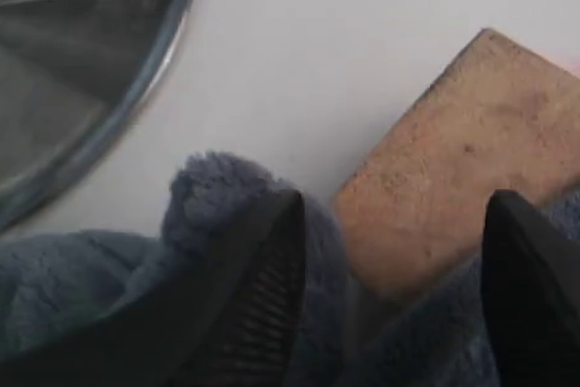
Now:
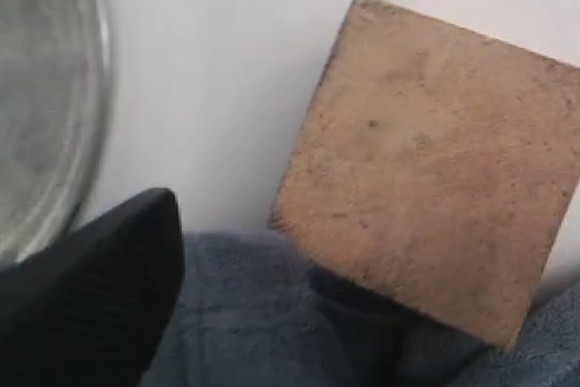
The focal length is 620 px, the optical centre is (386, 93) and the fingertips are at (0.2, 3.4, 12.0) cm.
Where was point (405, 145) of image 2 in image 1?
[498, 180]
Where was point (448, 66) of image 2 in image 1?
[565, 115]
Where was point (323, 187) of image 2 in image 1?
[394, 198]
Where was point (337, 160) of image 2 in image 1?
[418, 175]
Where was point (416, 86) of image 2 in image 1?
[526, 125]
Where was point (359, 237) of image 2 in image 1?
[417, 262]
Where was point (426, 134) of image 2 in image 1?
[525, 175]
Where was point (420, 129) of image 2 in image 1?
[519, 169]
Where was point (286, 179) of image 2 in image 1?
[357, 178]
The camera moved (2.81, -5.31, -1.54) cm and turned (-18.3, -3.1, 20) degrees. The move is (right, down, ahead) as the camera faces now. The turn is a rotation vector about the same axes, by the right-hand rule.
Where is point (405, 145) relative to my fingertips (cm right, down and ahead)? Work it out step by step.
In image 1: (498, 180)
Lens distortion: small
With the camera's turn undone = (498, 180) rotated by (18.3, 3.1, -20) degrees = (523, -67)
Shift in y = -67 - 145 = -212 px
Pixels from centre = -67 - 93 = -160 px
Depth = (focal length × move down - pixels from centre × move ahead) / shift = (620 × (-5.31) - (-160) × (-1.54)) / (-212) = (-3292.2 - 246.4) / (-212) = -3538.6 / (-212) = 16.7 cm
Right of the camera = (x - centre x) × depth / focal length = (405 - 386) × 16.7 / 620 = 0.5 cm
Down from the camera = (y - centre y) × depth / focal length = (145 - 93) × 16.7 / 620 = 1.4 cm
From the fingertips = (right, down, depth) - fingertips = (0.5, 1.4, 16.7) - (0.2, 3.4, 12.0) = (0.3, -2.0, 4.7) cm
Is that point where the fingertips would close? no
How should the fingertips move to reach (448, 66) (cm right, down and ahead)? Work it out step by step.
In image 1: (565, 115)
Lens distortion: small
With the camera's turn undone = (565, 115) rotated by (18.3, 3.1, -20) degrees = (573, -161)
Shift in y = -161 - 66 = -227 px
Pixels from centre = -161 - 93 = -254 px
Depth = (focal length × move down - pixels from centre × move ahead) / shift = (620 × (-5.31) - (-254) × (-1.54)) / (-227) = (-3292.2 - 391.16) / (-227) = -3683.36 / (-227) = 16.2 cm
Right of the camera = (x - centre x) × depth / focal length = (448 - 386) × 16.2 / 620 = 1.6 cm
Down from the camera = (y - centre y) × depth / focal length = (66 - 93) × 16.2 / 620 = -0.7 cm
From the fingertips = (right, down, depth) - fingertips = (1.6, -0.7, 16.2) - (0.2, 3.4, 12.0) = (1.4, -4.1, 4.2) cm
Is that point where the fingertips would close? no
